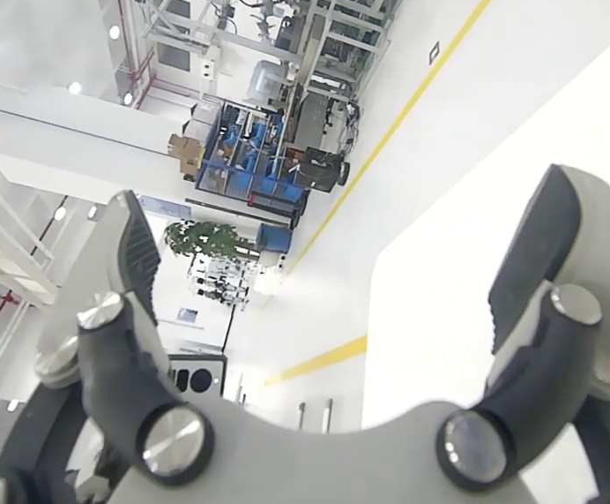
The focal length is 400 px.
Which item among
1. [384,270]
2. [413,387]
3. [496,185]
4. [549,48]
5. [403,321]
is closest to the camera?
[496,185]

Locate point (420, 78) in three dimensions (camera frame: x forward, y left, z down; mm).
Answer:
(2452, -797, -1190)

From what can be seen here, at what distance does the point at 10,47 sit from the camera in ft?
22.565

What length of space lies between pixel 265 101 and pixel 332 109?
0.916 metres

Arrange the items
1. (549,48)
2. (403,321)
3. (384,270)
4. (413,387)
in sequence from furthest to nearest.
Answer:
(549,48)
(384,270)
(403,321)
(413,387)

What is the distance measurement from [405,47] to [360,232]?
1.568 meters

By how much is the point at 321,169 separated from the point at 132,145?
341.6 centimetres

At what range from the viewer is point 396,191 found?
2.528m

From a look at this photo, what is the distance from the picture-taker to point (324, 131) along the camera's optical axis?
4.624 metres

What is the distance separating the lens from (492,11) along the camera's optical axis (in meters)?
1.705

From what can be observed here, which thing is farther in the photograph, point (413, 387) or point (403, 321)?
point (403, 321)

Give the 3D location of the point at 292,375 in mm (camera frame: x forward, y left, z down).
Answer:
(4124, 101, 1110)

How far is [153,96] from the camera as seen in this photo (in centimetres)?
779.4

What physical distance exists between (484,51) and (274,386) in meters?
4.138

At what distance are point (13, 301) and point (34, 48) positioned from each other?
528.9cm

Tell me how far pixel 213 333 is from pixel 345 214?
517.8cm

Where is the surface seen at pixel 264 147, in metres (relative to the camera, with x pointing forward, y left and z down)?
(5.650, 0.589, -1.572)

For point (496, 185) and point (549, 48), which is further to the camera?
point (549, 48)

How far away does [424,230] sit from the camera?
553 mm

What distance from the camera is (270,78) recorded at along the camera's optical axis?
4.230 metres

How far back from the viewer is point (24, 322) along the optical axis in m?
9.046

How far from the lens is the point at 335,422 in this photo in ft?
8.987

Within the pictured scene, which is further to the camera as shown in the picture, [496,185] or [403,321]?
[403,321]
